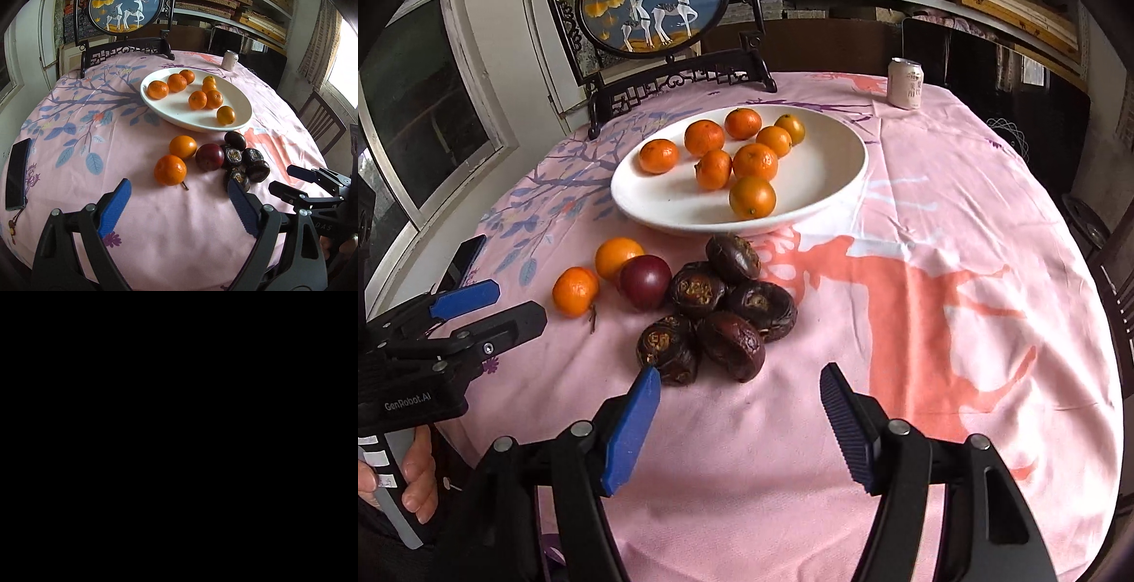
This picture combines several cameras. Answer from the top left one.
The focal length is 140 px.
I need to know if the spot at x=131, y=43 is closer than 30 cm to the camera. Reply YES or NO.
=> NO
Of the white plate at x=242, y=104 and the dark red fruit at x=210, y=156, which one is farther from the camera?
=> In this photo, of the dark red fruit at x=210, y=156 and the white plate at x=242, y=104, the more distant one is the white plate.
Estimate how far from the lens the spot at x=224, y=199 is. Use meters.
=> The z-distance from the camera to the spot at x=224, y=199 is 0.171 m.
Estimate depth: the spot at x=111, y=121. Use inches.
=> The spot at x=111, y=121 is at a depth of 9.3 in.
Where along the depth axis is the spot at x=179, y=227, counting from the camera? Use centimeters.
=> The spot at x=179, y=227 appears at a camera distance of 13.9 cm.
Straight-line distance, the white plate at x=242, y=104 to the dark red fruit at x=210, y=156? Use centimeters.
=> The Euclidean distance from the white plate at x=242, y=104 to the dark red fruit at x=210, y=156 measures 20.0 cm.
